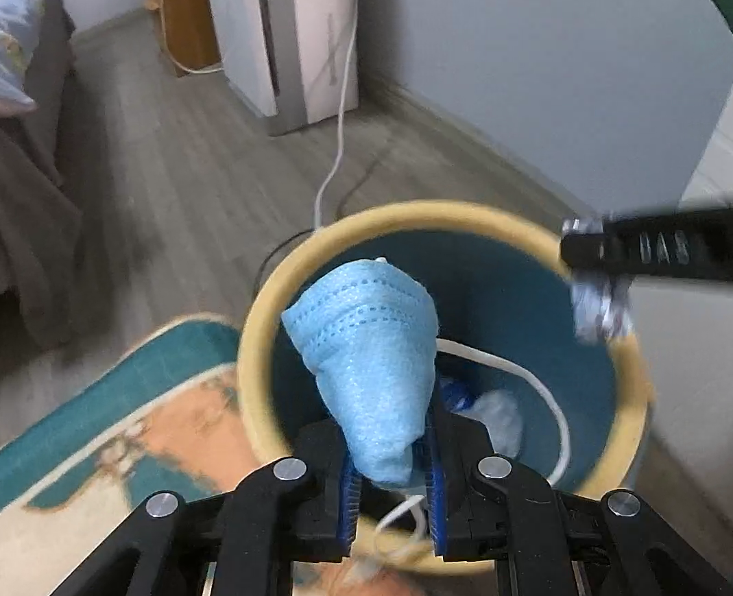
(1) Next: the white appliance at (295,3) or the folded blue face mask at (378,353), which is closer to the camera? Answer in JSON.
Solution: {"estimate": "folded blue face mask"}
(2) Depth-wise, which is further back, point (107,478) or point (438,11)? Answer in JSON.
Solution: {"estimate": "point (438,11)"}
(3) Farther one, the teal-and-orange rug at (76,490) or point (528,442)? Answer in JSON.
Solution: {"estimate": "point (528,442)"}
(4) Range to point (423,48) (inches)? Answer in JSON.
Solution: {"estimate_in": 28.9}
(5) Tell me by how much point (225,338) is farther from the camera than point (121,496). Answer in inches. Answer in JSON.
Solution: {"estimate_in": 3.4}
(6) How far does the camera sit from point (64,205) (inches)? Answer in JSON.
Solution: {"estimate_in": 24.1}
